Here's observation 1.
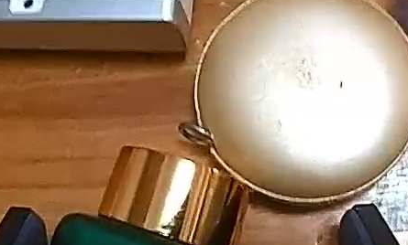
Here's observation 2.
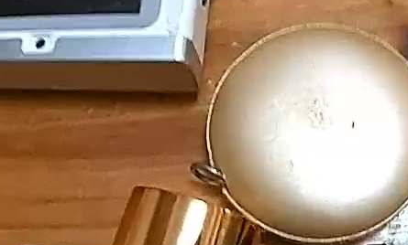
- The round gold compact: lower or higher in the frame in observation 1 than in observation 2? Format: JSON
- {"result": "higher"}
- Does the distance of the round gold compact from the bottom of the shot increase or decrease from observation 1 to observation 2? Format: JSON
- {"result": "decrease"}
